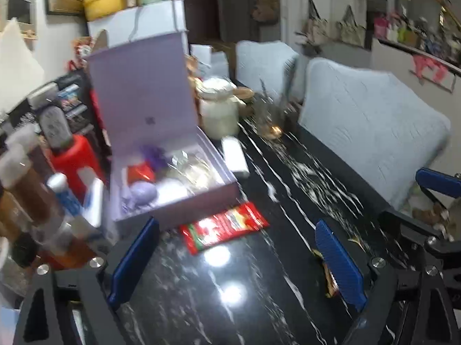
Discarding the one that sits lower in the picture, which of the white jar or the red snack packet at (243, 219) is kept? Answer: the white jar
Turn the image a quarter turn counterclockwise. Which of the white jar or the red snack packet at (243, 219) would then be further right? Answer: the red snack packet
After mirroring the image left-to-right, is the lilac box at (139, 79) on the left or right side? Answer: right
